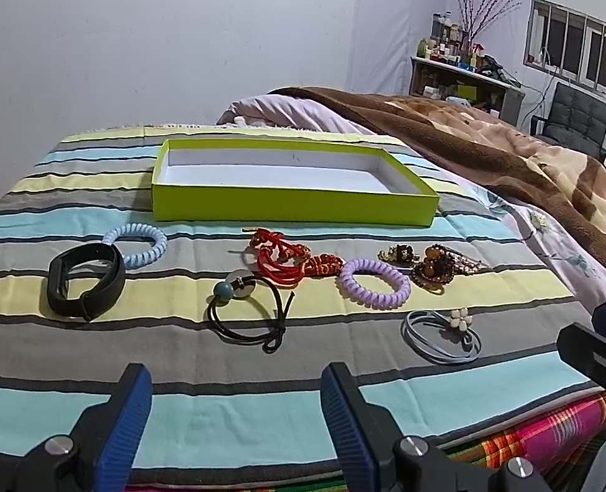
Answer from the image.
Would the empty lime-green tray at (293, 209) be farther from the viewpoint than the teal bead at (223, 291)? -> yes
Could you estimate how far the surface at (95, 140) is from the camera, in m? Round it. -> Around 0.50 m.
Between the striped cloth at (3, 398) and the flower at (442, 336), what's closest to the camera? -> The striped cloth is nearer the lens.
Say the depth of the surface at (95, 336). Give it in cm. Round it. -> The camera is 19 cm from the surface at (95, 336).
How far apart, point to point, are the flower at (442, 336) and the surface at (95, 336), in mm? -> 220 mm
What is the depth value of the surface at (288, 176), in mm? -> Close to 440 mm.
